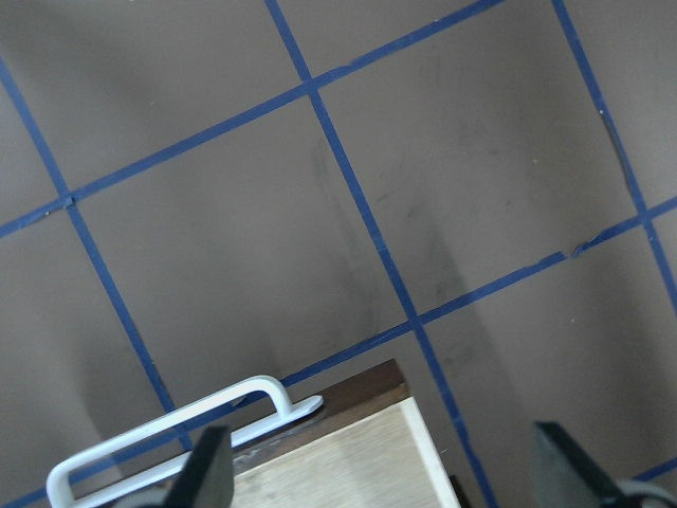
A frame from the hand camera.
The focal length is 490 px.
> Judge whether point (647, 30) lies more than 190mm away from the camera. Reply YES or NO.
YES
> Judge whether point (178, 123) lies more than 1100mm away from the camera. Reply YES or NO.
NO
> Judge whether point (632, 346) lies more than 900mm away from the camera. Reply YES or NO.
NO
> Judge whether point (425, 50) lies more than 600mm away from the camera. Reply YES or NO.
NO
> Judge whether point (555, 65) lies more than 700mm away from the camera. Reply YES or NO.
NO
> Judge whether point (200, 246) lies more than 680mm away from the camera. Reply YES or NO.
NO
